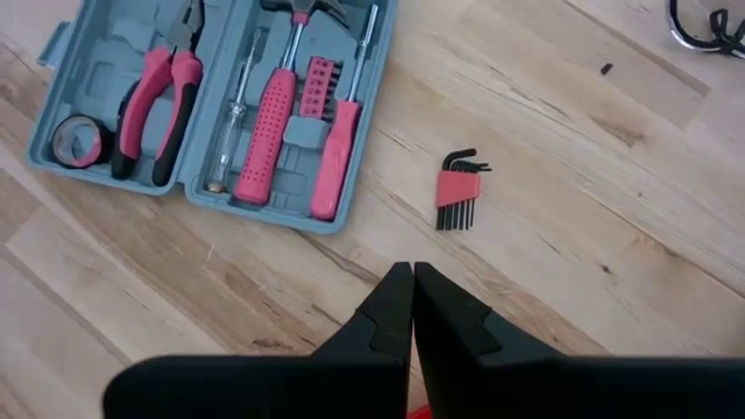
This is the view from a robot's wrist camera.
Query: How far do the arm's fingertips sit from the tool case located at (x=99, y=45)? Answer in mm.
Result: roughly 354 mm
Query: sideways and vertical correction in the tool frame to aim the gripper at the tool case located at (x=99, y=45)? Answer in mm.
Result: Go 243 mm to the left and 76 mm up.
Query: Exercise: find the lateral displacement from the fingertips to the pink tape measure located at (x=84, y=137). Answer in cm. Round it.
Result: 24 cm to the left, approximately.
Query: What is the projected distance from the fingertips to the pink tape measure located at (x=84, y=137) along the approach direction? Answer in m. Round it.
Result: Around 0.20 m forward.
